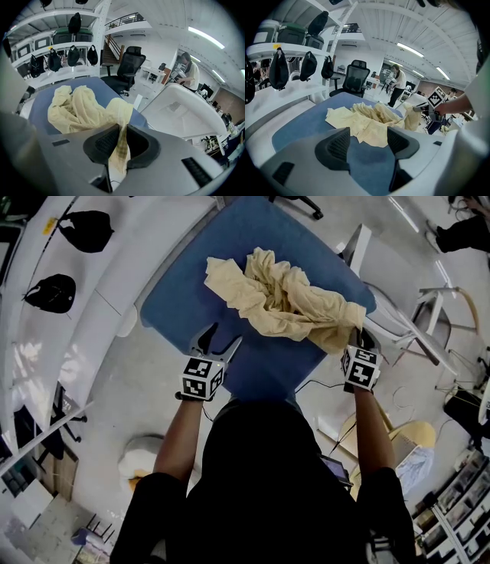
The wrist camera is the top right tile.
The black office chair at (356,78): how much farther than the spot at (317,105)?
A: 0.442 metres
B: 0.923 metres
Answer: B
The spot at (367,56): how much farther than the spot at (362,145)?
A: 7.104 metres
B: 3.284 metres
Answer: B
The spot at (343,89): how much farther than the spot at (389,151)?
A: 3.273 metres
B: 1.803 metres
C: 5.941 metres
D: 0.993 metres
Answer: D
